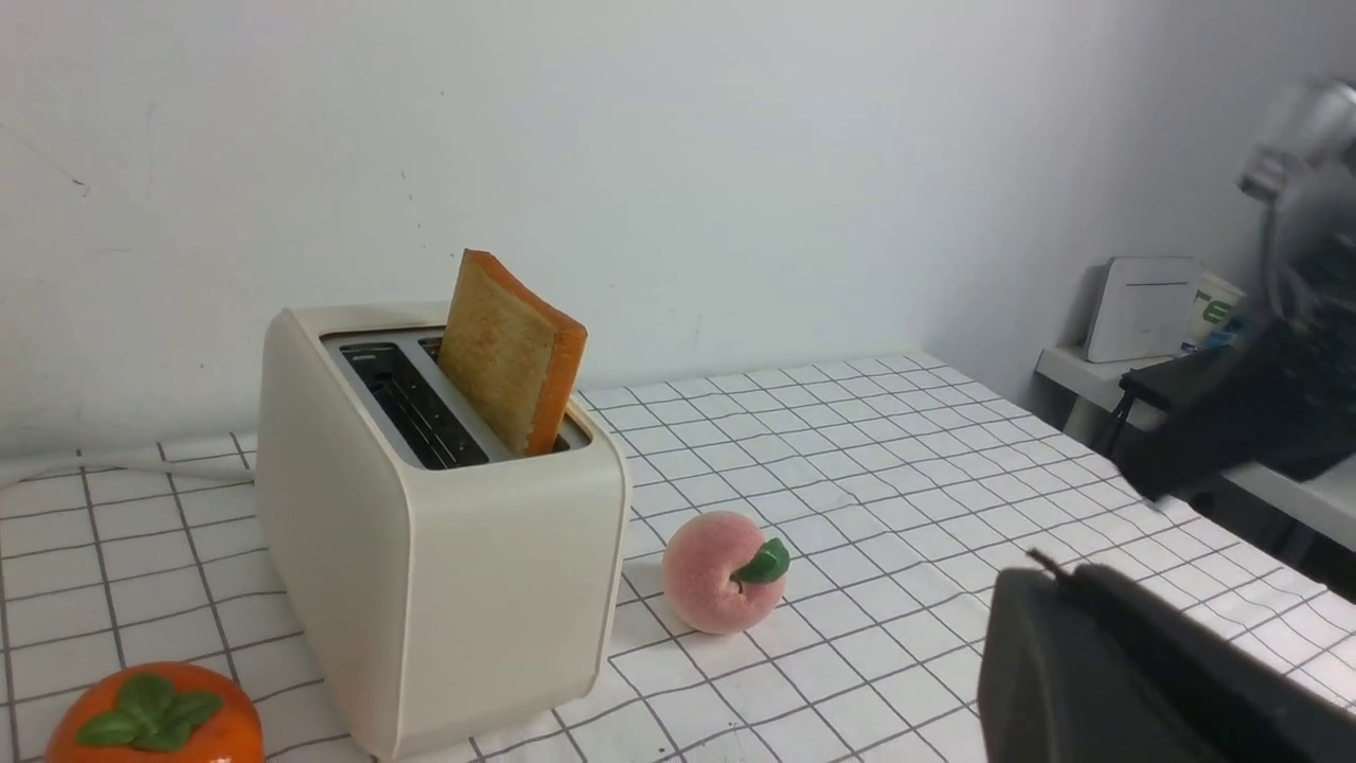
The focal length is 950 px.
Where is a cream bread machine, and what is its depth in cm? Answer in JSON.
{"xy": [445, 572], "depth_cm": 41.7}
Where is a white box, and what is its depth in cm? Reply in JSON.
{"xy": [1138, 306], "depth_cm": 132.0}
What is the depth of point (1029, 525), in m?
0.824
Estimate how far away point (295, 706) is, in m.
0.493
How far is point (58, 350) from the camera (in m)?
0.631
